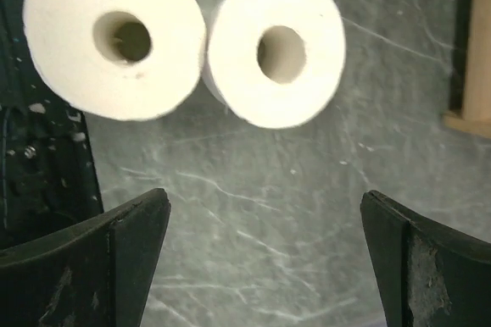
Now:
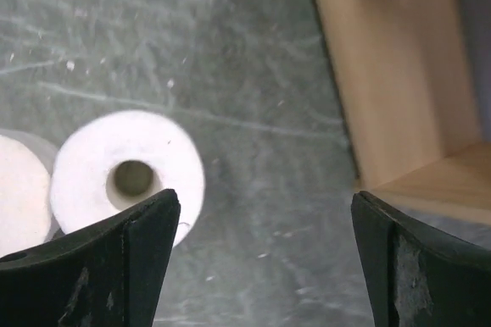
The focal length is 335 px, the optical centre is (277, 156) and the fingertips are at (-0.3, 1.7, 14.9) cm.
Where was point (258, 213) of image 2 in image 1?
[350, 120]
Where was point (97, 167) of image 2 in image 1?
[253, 27]
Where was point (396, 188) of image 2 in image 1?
out of view
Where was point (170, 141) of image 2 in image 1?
[321, 14]
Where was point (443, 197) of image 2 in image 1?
out of view
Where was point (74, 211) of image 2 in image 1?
[226, 67]
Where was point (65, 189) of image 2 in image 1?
[223, 43]
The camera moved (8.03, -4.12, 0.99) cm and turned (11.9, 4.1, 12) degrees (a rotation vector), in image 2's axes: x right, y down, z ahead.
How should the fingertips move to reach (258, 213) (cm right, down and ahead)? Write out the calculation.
Match in image 1: (350, 120)
Lens distortion: small
Without the rotation = (350, 120) rotated by (-11.9, -4.1, -12) degrees = (323, 178)
Parallax in x = 323 - 258 = 65 px
Pixels from centre = 323 - 277 = 46 px
Depth = (focal length * move right - pixels from centre * move ahead) / parallax = (335 * 8.03 - 46 * 0.99) / 65 = (2690.05 - 45.54) / 65 = 2644.51 / 65 = 40.7 cm
Right of the camera = (x - centre x) * depth / focal length = (258 - 277) * 40.7 / 335 = -2.3 cm
Down from the camera = (y - centre y) * depth / focal length = (213 - 156) * 40.7 / 335 = 6.9 cm
From the fingertips = (right, down, depth) - fingertips = (-2.3, 6.9, 40.7) - (-0.3, 1.7, 14.9) = (-2.0, 5.2, 25.8) cm
If I closed now, would that point be between the fingertips? no
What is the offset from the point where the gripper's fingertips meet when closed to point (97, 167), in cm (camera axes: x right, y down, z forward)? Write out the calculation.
Match in image 1: (253, 27)
Lens distortion: small
Without the rotation = (253, 27) rotated by (-11.9, -4.1, -12) degrees = (213, 110)
Parallax in x = 213 - 97 = 116 px
Pixels from centre = 213 - 277 = -64 px
Depth = (focal length * move right - pixels from centre * move ahead) / parallax = (335 * 8.03 - (-64) * 0.99) / 116 = (2690.05 - (-63.36)) / 116 = 2753.41 / 116 = 23.7 cm
Right of the camera ≈ -12.9 cm
Down from the camera ≈ 0.8 cm
From the fingertips = (right, down, depth) - fingertips = (-12.9, 0.8, 23.7) - (-0.3, 1.7, 14.9) = (-12.6, -0.9, 8.8) cm
If I closed now, would that point be between the fingertips? no
